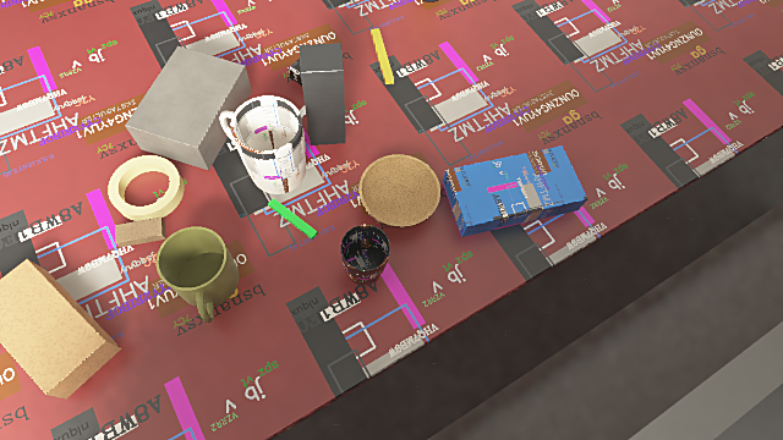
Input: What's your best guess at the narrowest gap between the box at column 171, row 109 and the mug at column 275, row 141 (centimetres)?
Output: 1.5
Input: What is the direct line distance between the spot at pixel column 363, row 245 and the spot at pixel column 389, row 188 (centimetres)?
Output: 11.5
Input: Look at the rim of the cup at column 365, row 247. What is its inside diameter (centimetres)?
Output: 6.6
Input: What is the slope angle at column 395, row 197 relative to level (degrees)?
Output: 0
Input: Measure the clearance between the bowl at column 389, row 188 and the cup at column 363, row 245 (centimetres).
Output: 3.2
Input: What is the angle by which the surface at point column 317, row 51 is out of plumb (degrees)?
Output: 90
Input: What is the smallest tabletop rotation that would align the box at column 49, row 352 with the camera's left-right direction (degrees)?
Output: 40
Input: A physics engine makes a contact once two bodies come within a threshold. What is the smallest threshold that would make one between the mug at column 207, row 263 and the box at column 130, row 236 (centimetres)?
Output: 5.1
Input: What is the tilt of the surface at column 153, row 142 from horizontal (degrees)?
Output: 90
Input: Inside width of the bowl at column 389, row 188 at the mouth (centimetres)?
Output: 11.8
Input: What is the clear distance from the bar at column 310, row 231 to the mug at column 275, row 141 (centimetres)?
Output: 1.1
